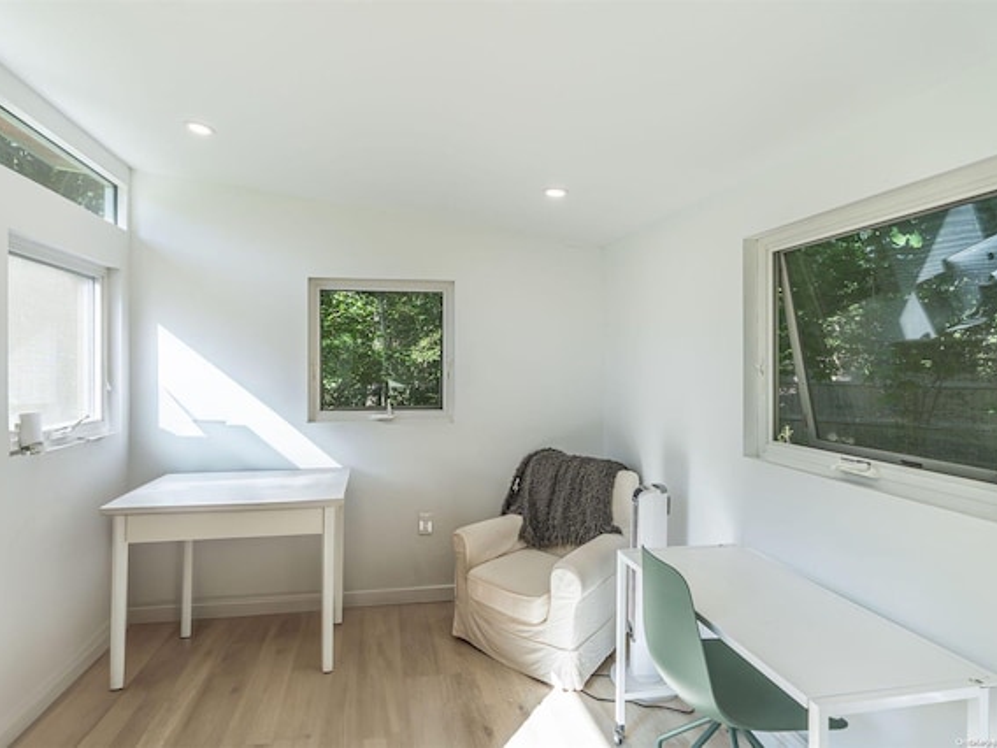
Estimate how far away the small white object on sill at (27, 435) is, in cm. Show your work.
Edge pixels: (27, 412), (30, 453)
Real span ≈ 16.3 cm
Span in the image = √((30 - 27)² + (453 - 412)²) = 41 px
Focal length ≈ 520 px
Distance from the camera = focal length · real span / span in the image = 520 · 16.3 / 41 = 206.7 cm
